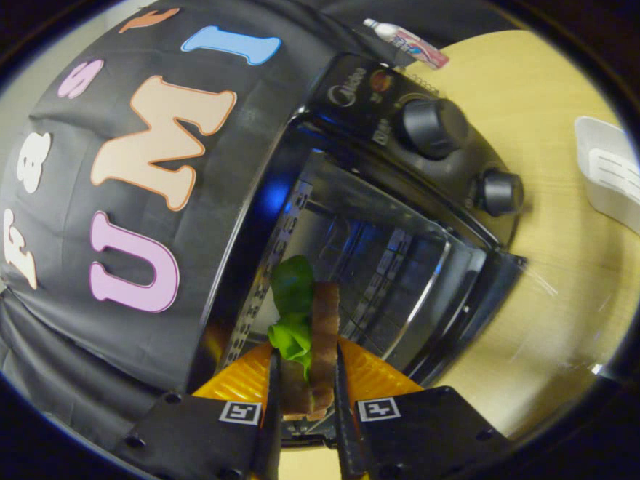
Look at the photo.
Report the depth value at pixel (x=216, y=110). Around 45.7 cm
Farther one, pixel (x=224, y=390) or pixel (x=226, y=218)? Pixel (x=226, y=218)
how far away is pixel (x=250, y=381) from the camera in this shot Around 8.2 cm
How far is pixel (x=188, y=114) beyond pixel (x=241, y=381) as seen from the camera? Around 35.4 cm
